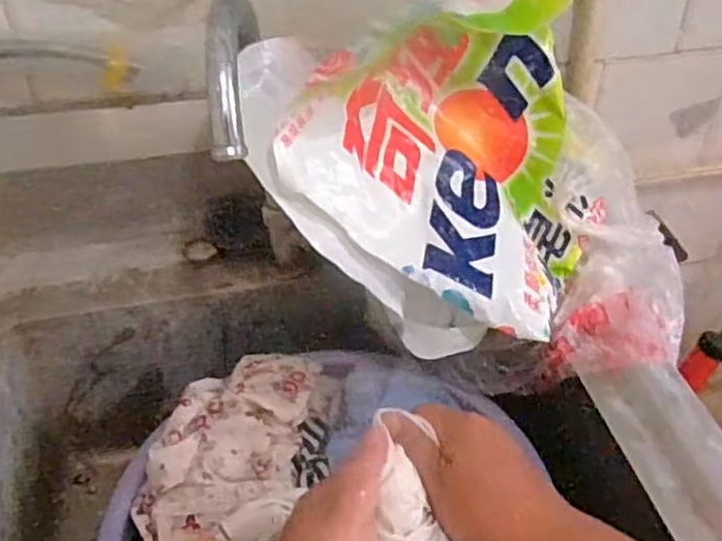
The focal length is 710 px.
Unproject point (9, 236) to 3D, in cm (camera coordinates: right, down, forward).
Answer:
(-31.0, -3.0, 64.5)

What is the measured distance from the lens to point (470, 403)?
1.954 feet

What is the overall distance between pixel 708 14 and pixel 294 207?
46.5 cm

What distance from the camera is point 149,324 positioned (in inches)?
25.07

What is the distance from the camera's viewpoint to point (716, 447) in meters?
0.482

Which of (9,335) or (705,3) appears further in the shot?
(705,3)

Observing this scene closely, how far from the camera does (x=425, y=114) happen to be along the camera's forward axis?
0.568 m

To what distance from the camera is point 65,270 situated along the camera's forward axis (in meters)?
0.644

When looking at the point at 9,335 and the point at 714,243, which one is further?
the point at 714,243

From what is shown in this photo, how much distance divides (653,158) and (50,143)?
1.991 feet

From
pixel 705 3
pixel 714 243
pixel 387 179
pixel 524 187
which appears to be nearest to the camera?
pixel 387 179

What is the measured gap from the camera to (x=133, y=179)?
654 millimetres

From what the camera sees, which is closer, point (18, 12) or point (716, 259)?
point (18, 12)

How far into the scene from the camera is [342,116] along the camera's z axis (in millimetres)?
526

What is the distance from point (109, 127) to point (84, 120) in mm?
21

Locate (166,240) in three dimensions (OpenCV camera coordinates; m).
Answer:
(-0.179, -0.027, 0.667)

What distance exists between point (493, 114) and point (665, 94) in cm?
24.9

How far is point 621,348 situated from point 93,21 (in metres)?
0.486

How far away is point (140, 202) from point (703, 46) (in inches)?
22.36

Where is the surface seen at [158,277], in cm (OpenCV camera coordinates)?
(-18.1, 0.7, 65.1)

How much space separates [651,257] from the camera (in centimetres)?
59.9

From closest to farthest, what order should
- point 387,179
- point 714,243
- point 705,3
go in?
point 387,179, point 705,3, point 714,243

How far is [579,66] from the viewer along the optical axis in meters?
0.676
